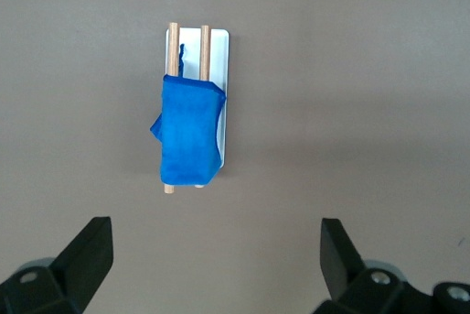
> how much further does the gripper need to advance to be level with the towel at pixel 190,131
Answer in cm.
34.3 cm forward.
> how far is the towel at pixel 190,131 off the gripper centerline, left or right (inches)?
Probably 2.3 in left.
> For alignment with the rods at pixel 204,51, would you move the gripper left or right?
Easy: left.
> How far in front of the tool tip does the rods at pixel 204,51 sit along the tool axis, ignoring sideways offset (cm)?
Approx. 35.3 cm.
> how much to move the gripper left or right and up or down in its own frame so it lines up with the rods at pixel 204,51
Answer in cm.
Move 3.9 cm left and 10.8 cm up.
